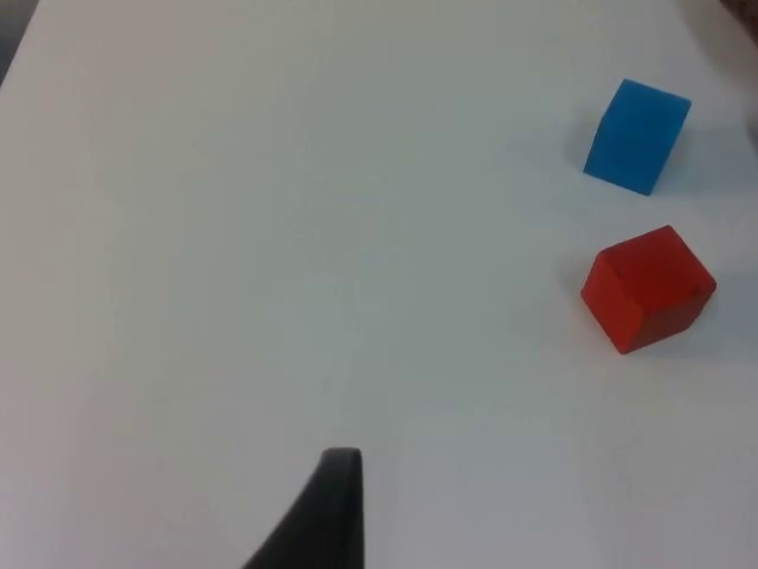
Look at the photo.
the blue cube at x=637, y=134 width (real): 2.0 inches
further back: the blue cube at x=637, y=134 or the red cube at x=647, y=288: The blue cube
point-to-point distance the blue cube at x=637, y=134–the red cube at x=647, y=288: 5.0 inches
